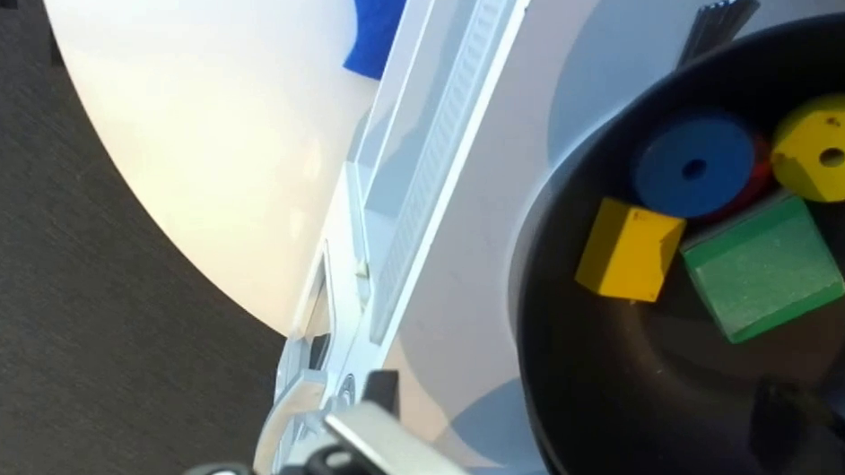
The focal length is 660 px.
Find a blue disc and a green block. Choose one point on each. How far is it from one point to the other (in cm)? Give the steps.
Blue disc: pixel (692, 166), depth ≈ 26.1 cm
Green block: pixel (760, 262), depth ≈ 26.8 cm
Difference across the image ≈ 4.8 cm
Depth difference = 26.8 − 26.1 = 0.7 cm
Straight-line distance = √(difference across the image² + depth difference²) = √(4.8² + 0.7²) = 4.9 cm
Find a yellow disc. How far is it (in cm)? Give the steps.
Position in the image: (836, 136)
Edges: (836, 94), (836, 201)
Size in the image = 201 − 94 = 107 px
True size ≈ 4.1 cm
Distance = focal length × true size / size in the image = 660 × 4.1 / 107 = 25.3 cm
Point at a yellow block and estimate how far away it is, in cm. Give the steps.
Position in the image: (632, 242)
Edges: (613, 296), (644, 209)
Size in the image = √((644 − 613)² + (296 − 209)²) = 92 px
True size ≈ 3.8 cm
Distance = focal length × true size / size in the image = 660 × 3.8 / 92 = 27.3 cm
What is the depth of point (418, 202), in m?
0.315
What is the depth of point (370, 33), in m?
0.614
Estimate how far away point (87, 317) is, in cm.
153.5
